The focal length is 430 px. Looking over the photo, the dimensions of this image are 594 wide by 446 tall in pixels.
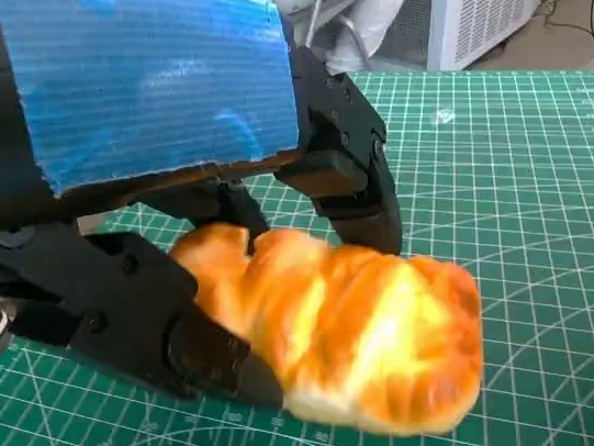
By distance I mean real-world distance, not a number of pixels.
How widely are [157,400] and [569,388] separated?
0.473ft

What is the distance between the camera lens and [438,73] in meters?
0.306

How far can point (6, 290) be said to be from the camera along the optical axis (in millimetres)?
70

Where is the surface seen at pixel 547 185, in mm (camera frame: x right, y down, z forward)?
(123, -19, 214)

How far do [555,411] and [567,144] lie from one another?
0.154m

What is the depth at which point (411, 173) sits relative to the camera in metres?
0.233

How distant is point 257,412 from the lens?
0.492ft

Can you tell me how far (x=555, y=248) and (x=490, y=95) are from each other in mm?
131

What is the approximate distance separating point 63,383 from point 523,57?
1874 mm

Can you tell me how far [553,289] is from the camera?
171mm

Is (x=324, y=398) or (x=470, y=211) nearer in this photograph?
(x=324, y=398)

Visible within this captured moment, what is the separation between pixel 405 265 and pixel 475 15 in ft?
5.342

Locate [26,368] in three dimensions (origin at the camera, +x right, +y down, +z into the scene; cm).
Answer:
(-11.3, 6.1, 17.4)

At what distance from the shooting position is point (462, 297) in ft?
0.438

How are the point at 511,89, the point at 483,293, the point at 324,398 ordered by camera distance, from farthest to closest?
the point at 511,89 → the point at 483,293 → the point at 324,398

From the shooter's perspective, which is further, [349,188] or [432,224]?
[432,224]

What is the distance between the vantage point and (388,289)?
127 mm

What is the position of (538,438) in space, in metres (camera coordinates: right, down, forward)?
(0.076, 0.068, 0.134)

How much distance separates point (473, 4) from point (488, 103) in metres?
1.413

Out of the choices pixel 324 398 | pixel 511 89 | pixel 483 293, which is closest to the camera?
pixel 324 398

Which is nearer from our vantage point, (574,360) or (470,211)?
(574,360)

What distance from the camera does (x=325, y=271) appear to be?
0.136 meters

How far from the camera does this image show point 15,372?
0.567 feet
